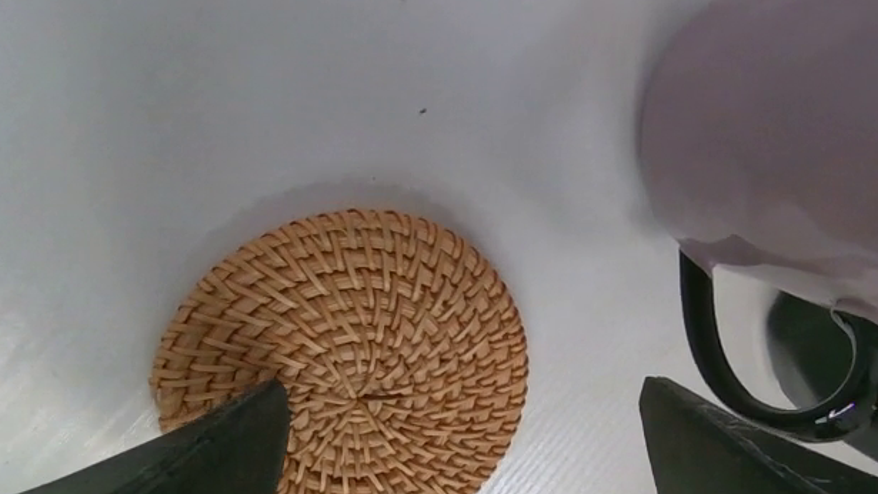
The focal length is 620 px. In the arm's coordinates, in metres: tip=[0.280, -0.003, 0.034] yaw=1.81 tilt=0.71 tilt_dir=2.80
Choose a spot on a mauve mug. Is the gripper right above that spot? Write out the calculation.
Mauve mug: at (855, 132)
Going straight down, the gripper lands at: (429, 363)
Error right in the image ≈ 0.060 m
Error up in the image ≈ 0.061 m
Image right, in the arm's axes = (cos(yaw), sin(yaw)) = (cos(1.81), sin(1.81)) = (-0.237, 0.972)
Image up, in the arm's axes = (-sin(yaw), cos(yaw)) = (-0.972, -0.237)
Move = error right × image right + error up × image up = 0.060 × (-0.237, 0.972) + 0.061 × (-0.972, -0.237) = (-0.074, 0.044) m
New position = tip + move = (0.280, -0.003) + (-0.074, 0.044) = (0.206, 0.041) m
Distance to move = √((-0.074)² + 0.044²) = 0.086 m
Lined up (within 0.02 m)? 0.086 ≥ 0.02, so no
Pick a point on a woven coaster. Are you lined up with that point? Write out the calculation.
Woven coaster: at (354, 307)
Going straight down, the gripper lands at: (429, 363)
Error right in the image ≈ -0.020 m
Error up in the image ≈ 0.019 m
Image right, in the arm's axes = (cos(yaw), sin(yaw)) = (cos(1.81), sin(1.81)) = (-0.237, 0.972)
Image up, in the arm's axes = (-sin(yaw), cos(yaw)) = (-0.972, -0.237)
Move = error right × image right + error up × image up = -0.020 × (-0.237, 0.972) + 0.019 × (-0.972, -0.237) = (-0.014, -0.024) m
New position = tip + move = (0.280, -0.003) + (-0.014, -0.024) = (0.266, -0.027) m
Distance to move = √((-0.014)² + (-0.024)²) = 0.028 m
Lined up (within 0.02 m)? 0.028 ≥ 0.02, so no
